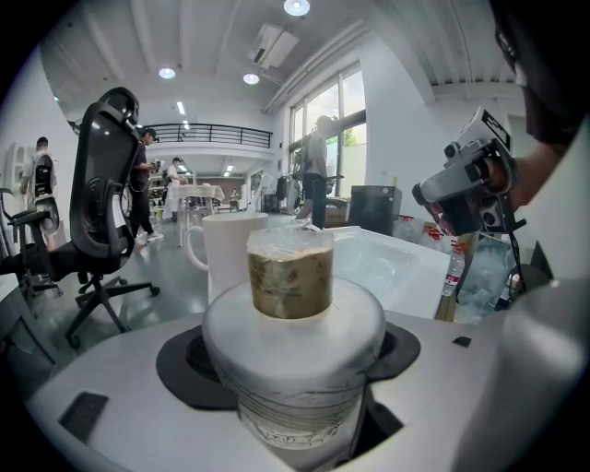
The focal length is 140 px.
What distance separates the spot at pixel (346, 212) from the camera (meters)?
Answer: Around 3.10 metres
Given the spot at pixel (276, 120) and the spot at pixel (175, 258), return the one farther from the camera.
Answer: The spot at pixel (276, 120)
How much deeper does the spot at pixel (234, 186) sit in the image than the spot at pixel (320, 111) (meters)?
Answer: Around 3.09 metres
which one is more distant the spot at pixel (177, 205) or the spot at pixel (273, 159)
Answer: The spot at pixel (273, 159)
